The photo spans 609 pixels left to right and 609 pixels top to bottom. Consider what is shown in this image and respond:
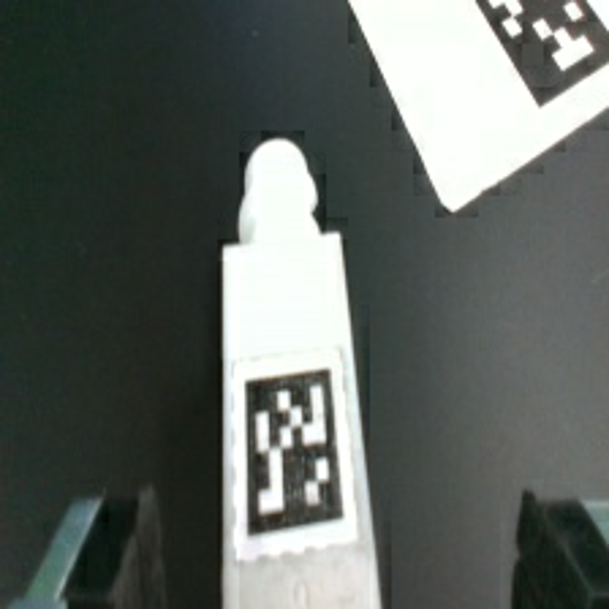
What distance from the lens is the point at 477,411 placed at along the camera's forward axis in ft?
0.43

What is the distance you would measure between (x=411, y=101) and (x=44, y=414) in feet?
0.47

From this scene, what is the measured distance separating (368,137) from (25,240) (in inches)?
4.86

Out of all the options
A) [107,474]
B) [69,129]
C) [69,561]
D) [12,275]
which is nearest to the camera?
[69,561]

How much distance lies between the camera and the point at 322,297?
99 millimetres

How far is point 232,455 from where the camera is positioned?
0.286ft

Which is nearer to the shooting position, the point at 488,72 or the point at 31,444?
the point at 31,444

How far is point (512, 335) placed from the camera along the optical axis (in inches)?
5.47

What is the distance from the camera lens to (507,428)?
0.422ft

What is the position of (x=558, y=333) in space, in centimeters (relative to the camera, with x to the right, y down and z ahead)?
(8.1, 0.6, 14.0)

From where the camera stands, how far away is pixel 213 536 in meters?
0.12

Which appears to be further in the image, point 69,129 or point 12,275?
point 69,129

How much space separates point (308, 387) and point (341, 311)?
14 millimetres

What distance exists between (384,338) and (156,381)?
71mm

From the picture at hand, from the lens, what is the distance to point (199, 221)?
15.1 cm

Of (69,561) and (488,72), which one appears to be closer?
(69,561)

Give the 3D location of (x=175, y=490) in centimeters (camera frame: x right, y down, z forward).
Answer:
(-3.7, 3.0, 12.0)

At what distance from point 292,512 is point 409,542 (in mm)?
48

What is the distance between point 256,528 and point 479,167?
0.12 meters

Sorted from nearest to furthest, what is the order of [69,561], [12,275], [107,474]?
[69,561], [107,474], [12,275]

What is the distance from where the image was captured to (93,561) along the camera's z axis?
0.07m

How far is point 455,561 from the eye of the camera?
0.12 m

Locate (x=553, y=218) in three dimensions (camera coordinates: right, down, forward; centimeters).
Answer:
(8.8, -1.6, 15.5)
